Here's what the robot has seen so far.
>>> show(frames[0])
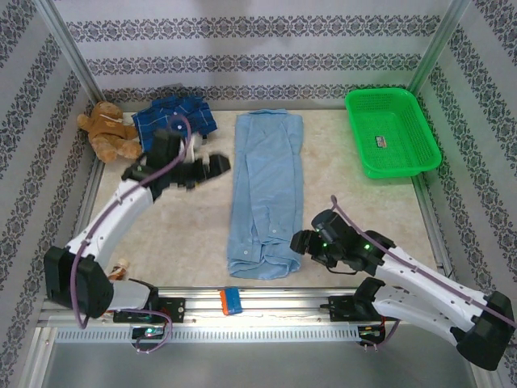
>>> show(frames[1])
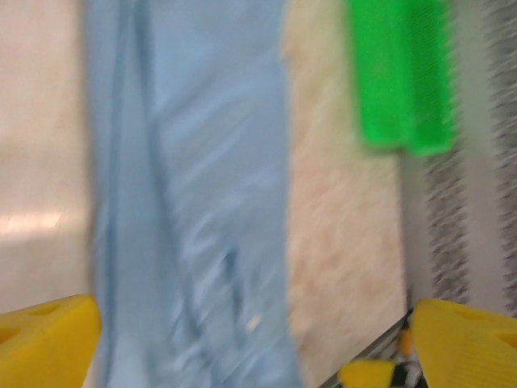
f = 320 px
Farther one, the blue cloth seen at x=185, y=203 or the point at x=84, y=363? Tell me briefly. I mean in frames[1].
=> The farther one is the blue cloth seen at x=185, y=203.
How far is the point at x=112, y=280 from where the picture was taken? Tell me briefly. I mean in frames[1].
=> 0.260 meters from the camera.
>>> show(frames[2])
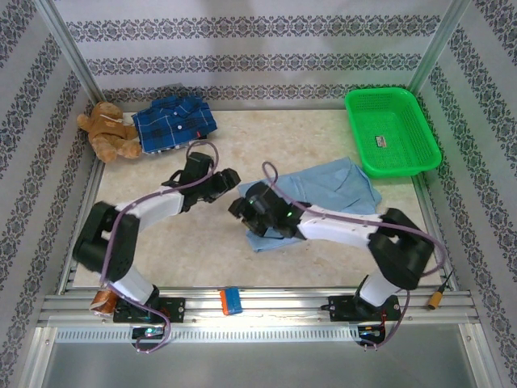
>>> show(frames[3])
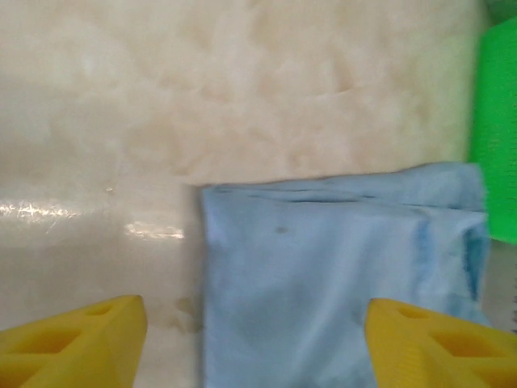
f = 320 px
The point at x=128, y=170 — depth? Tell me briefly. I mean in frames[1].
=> About 0.262 meters.
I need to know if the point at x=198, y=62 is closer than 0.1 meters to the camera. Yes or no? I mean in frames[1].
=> no
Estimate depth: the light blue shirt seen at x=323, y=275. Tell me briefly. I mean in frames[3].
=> Close to 0.189 meters.
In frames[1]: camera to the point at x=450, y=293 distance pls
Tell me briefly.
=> The depth is 0.681 meters.
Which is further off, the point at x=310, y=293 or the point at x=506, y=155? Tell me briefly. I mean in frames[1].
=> The point at x=506, y=155 is the more distant one.
